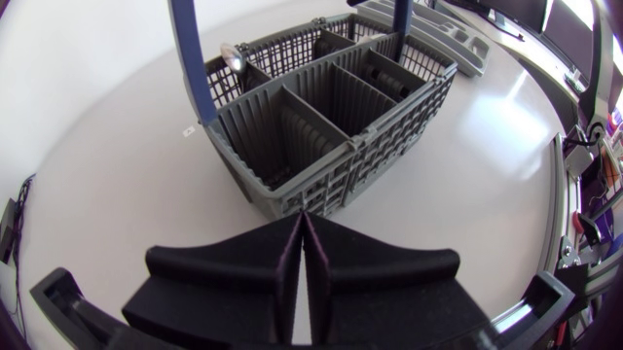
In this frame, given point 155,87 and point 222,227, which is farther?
point 155,87

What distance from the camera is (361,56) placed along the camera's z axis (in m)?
0.189

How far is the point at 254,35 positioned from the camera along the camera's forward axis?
0.468m

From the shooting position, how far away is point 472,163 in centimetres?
23.5

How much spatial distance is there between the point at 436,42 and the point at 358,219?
1.354 ft

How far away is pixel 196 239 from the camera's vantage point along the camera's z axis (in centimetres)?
20.1

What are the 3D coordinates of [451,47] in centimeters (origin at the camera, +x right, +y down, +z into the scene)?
(35.9, -27.0, 39.2)

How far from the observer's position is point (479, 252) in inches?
6.66

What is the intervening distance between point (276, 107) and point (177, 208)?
0.560 feet

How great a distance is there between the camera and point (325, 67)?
16.9 cm

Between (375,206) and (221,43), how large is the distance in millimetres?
496

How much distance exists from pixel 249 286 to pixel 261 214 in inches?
7.19

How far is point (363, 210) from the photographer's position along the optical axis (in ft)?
0.700

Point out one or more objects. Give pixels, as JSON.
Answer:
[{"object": "basket", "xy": [331, 122]}]

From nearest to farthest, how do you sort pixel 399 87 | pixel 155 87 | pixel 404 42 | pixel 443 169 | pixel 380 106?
pixel 380 106 < pixel 399 87 < pixel 404 42 < pixel 443 169 < pixel 155 87

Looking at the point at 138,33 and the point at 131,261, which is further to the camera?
the point at 138,33

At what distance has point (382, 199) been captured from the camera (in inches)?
8.59

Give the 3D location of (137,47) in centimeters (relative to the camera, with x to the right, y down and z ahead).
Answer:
(-44.0, -29.9, 41.1)
